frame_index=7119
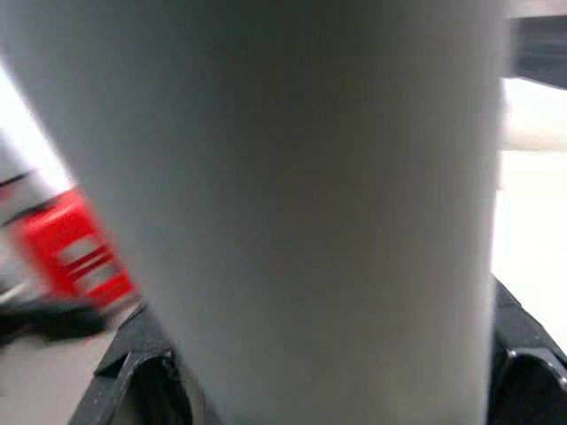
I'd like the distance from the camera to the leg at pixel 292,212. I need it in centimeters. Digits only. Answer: 4.2
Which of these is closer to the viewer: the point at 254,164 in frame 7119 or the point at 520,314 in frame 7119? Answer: point at 254,164 in frame 7119
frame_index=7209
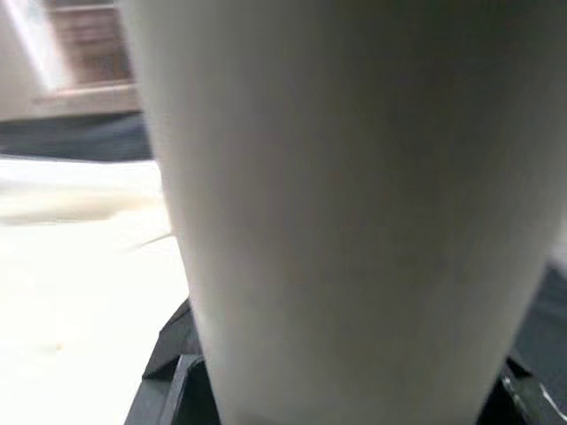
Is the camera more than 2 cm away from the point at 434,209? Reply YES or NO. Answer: YES.
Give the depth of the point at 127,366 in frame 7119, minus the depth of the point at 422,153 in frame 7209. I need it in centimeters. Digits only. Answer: 2.3
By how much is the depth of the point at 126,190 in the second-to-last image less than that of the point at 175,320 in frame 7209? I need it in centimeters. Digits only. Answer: 2.6
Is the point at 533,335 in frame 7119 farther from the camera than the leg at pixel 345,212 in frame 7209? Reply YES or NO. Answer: YES.
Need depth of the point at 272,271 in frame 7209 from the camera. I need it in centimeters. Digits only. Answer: 4.7
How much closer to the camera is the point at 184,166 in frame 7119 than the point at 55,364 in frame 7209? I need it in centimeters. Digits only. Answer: 15.7
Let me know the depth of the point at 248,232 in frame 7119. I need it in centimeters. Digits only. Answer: 4.4
